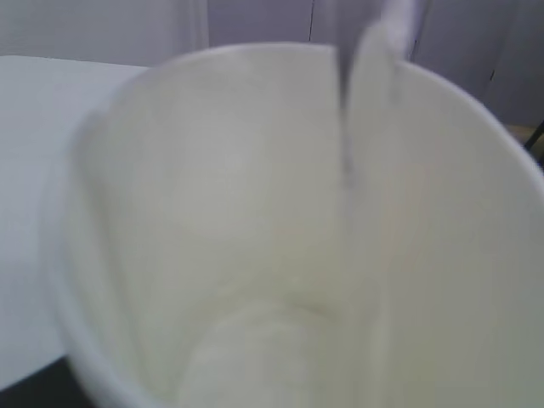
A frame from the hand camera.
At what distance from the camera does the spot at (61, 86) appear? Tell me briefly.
Roughly 20.9 inches from the viewpoint.
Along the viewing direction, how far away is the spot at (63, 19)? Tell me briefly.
Around 28.1 inches.
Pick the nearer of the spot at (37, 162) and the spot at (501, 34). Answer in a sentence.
The spot at (37, 162) is closer to the camera.
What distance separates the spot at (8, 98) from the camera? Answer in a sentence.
The spot at (8, 98) sits about 19.6 inches away.
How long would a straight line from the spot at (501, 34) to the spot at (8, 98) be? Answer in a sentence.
I'd say 55.9 inches.
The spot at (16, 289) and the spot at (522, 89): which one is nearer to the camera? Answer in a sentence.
The nearer one is the spot at (16, 289).
